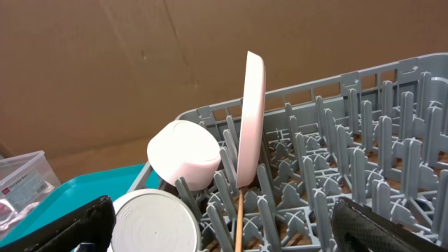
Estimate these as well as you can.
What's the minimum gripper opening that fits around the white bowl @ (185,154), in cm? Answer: Measured across, the white bowl @ (185,154) comes to 11.2 cm.
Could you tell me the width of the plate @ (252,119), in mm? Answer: For the plate @ (252,119), the width is 22 mm.
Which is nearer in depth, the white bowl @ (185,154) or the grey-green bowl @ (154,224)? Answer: Of the white bowl @ (185,154) and the grey-green bowl @ (154,224), the one in front from the camera's view is the grey-green bowl.
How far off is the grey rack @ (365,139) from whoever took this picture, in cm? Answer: Measured from the camera, the grey rack @ (365,139) is 36.0 cm away.
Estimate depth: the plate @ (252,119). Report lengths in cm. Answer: The camera is separated from the plate @ (252,119) by 23.4 cm.
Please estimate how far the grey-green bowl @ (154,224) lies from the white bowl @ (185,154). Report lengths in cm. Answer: From the grey-green bowl @ (154,224) to the white bowl @ (185,154) it is 12.6 cm.
